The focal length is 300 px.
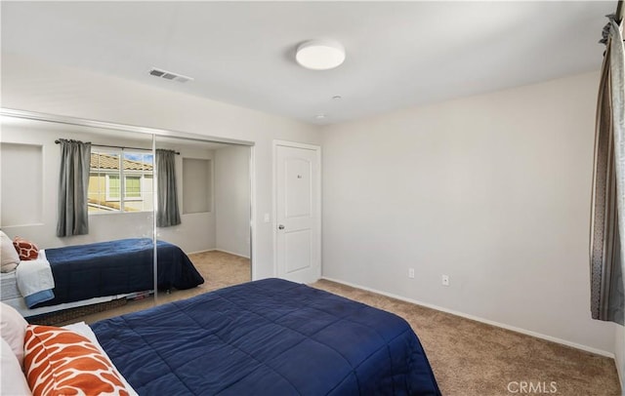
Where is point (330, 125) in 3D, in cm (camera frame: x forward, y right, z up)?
(451, 27, 110)

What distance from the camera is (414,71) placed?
2533mm

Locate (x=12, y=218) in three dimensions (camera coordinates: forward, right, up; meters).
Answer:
(2.22, -2.23, -0.16)

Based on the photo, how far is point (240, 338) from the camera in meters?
1.59

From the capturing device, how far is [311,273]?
4508 mm

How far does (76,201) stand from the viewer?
98.8 inches

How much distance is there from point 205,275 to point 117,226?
100cm

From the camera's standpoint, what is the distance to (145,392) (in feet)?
3.90

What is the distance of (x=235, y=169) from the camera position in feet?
11.7

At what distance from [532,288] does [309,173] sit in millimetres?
2955

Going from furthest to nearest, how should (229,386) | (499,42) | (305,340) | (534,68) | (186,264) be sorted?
(186,264)
(534,68)
(499,42)
(305,340)
(229,386)

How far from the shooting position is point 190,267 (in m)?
3.19

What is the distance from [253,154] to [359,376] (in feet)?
9.41

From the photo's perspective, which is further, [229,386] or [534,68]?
[534,68]

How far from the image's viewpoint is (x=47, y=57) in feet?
7.35

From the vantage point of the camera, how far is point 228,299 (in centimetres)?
213

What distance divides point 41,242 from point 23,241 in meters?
0.10

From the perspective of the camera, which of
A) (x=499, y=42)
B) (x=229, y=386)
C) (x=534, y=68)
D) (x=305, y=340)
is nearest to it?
(x=229, y=386)

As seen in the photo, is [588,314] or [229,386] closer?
[229,386]

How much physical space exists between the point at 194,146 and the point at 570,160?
3608mm

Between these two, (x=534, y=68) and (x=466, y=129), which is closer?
(x=534, y=68)

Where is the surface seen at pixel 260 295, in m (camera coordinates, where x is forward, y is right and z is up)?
(2.23, -0.39, -0.73)

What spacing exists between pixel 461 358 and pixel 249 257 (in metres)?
2.43
